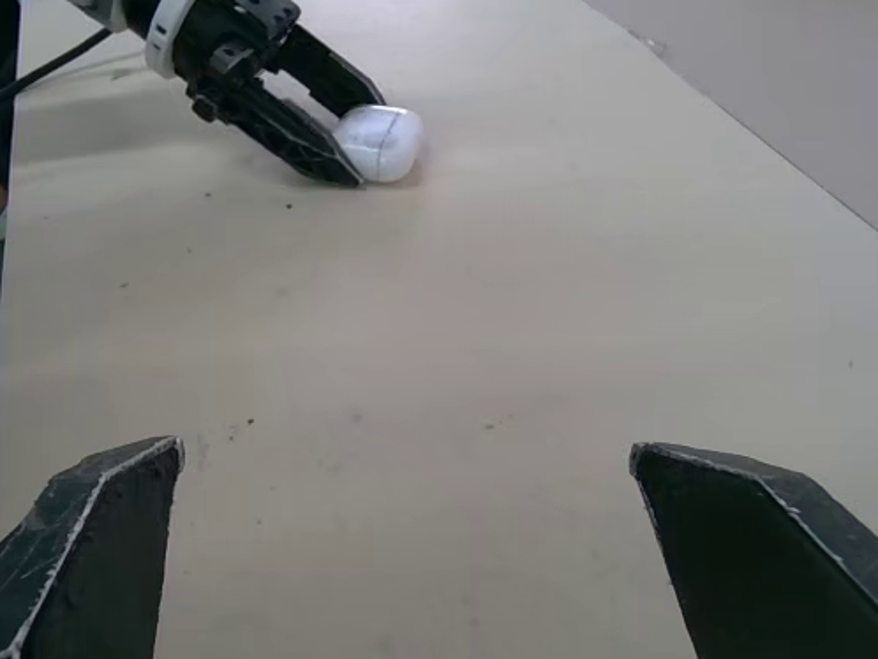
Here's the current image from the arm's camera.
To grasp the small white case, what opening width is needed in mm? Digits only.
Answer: 41
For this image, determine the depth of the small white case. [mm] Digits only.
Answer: 326
